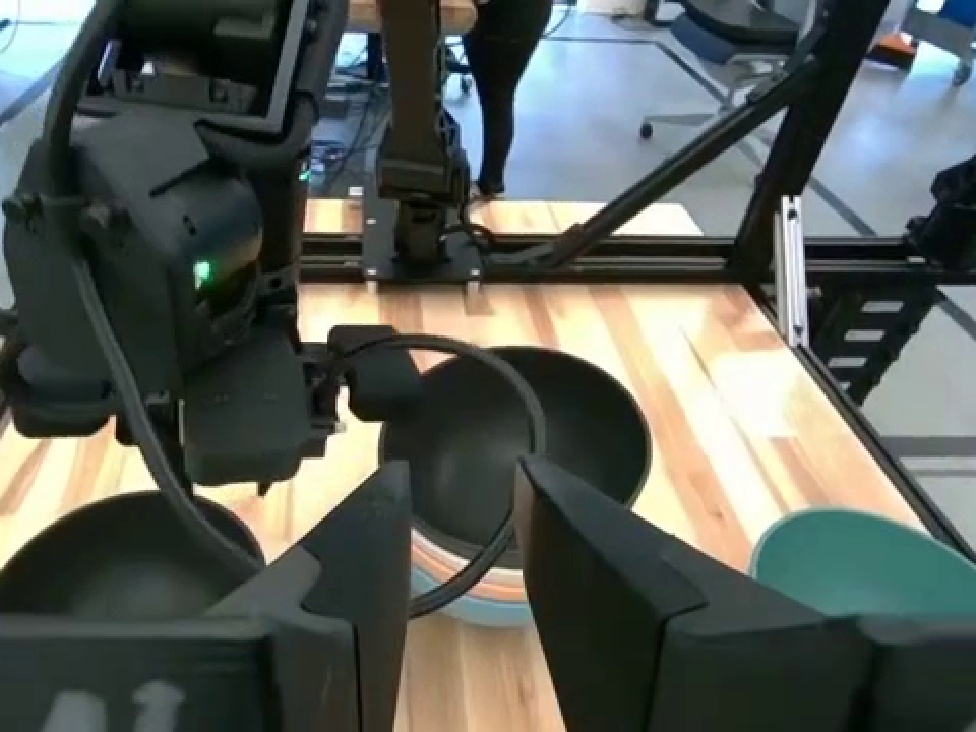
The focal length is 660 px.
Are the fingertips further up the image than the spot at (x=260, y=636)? yes
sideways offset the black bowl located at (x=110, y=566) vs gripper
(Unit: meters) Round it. 0.18m to the left
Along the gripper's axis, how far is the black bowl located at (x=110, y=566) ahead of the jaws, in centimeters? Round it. 23cm
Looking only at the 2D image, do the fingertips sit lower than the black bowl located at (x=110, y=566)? no
